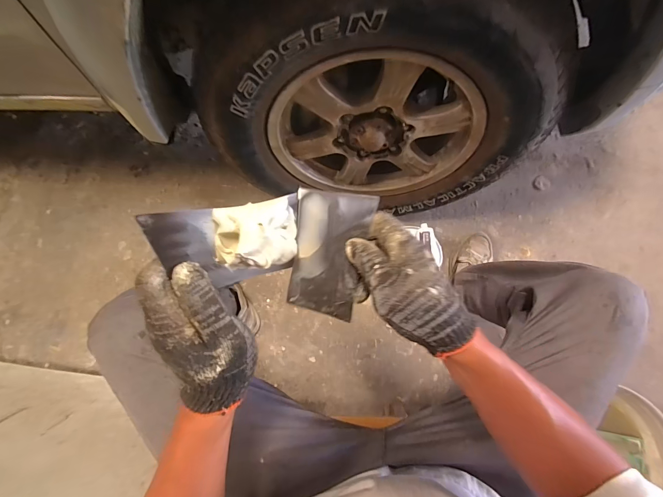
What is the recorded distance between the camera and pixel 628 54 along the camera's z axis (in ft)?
1.638

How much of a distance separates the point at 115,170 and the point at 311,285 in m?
1.010

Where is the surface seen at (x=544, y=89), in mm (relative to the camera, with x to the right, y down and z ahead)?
(334, -249, 515)

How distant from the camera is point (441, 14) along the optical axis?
0.422m

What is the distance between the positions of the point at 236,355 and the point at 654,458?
0.798 m

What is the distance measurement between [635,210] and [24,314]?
5.698 feet

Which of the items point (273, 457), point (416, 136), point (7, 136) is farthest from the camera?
point (7, 136)

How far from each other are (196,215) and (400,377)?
0.743m

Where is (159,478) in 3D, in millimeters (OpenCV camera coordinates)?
(-144, 193, 276)

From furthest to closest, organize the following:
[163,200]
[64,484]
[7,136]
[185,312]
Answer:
[7,136]
[163,200]
[64,484]
[185,312]

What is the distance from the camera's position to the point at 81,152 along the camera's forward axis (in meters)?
1.045

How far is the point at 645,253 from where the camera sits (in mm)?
961

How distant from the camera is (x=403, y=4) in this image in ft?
1.333

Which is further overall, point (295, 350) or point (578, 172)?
point (578, 172)

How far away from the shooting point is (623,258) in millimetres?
940

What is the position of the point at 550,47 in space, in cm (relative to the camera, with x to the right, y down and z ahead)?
(30.1, -27.7, 45.5)

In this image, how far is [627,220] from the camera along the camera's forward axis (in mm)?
1001

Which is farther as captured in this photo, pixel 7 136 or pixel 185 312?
pixel 7 136

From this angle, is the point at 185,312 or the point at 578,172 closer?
the point at 185,312

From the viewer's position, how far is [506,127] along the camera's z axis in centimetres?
59.9

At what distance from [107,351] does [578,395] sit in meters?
0.584

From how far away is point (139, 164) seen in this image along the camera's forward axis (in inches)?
41.11

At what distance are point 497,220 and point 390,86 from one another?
0.630 meters
